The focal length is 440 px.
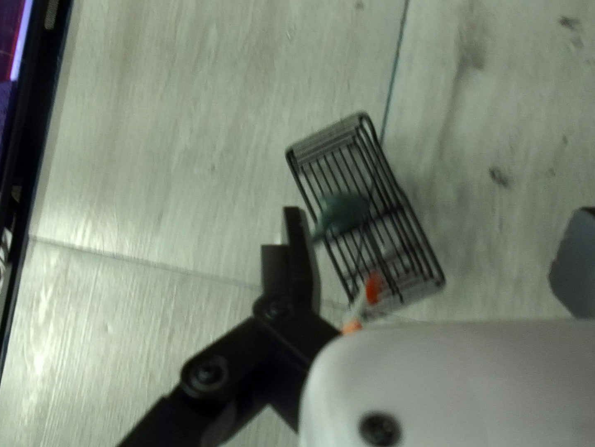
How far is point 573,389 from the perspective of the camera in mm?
76

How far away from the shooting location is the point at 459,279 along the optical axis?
0.39m

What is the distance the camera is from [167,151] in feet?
1.30

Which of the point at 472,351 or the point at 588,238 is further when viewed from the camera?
the point at 588,238

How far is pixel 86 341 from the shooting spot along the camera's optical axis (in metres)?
0.40

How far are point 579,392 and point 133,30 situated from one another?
43.1cm

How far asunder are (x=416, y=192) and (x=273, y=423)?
23.4 centimetres

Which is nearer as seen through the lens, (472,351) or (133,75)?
(472,351)

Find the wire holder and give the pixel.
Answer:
(406, 210)

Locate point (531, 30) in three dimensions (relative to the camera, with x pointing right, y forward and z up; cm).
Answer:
(19.4, 39.2, 16.2)

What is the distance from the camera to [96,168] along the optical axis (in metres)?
0.40

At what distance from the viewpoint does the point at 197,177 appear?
0.40 metres

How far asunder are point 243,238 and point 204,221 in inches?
1.49

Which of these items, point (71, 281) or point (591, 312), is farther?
point (71, 281)

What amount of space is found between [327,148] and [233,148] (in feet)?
0.27

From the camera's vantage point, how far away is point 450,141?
0.39 m

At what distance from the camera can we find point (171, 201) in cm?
39.6

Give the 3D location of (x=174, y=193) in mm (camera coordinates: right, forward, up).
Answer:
(-112, 396, 28)
